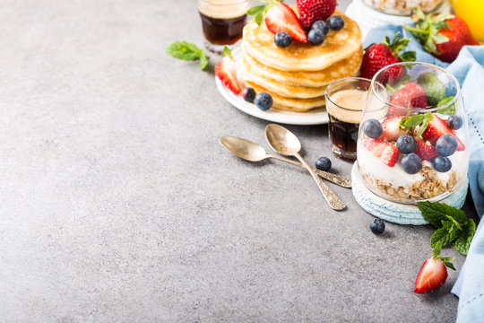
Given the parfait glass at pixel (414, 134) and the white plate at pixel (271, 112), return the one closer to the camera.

the parfait glass

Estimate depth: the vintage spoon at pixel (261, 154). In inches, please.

about 25.2 in

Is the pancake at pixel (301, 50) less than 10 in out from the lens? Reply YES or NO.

NO

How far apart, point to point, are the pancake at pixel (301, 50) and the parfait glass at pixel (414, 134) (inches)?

about 5.5 in

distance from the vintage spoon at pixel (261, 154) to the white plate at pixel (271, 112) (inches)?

about 2.0 in

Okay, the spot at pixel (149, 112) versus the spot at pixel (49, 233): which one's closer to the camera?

the spot at pixel (49, 233)

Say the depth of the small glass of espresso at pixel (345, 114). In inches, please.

about 24.4 in

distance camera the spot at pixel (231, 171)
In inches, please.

about 24.9 in

